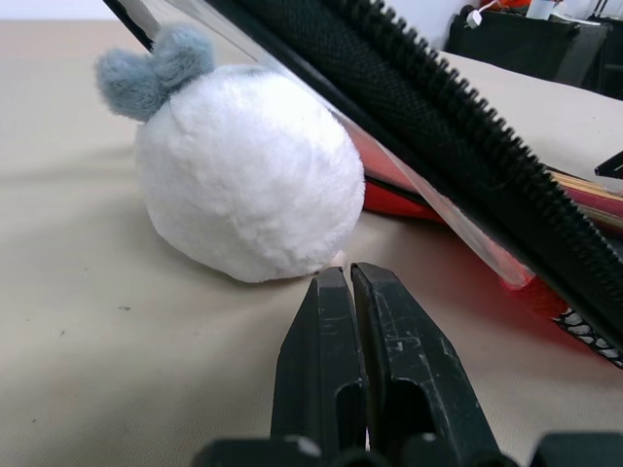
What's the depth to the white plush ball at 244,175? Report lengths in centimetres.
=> Somewhere near 11.2 centimetres.
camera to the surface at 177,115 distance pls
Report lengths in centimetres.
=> It's 11.3 centimetres away.
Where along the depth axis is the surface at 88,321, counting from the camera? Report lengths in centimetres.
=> The surface at 88,321 sits about 12.8 centimetres away.
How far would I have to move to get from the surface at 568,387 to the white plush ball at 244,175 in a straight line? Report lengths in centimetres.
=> I get 13.4 centimetres.
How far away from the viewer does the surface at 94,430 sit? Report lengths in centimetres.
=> The camera is 10.2 centimetres from the surface at 94,430.
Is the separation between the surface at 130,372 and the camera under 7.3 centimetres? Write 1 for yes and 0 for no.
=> 0
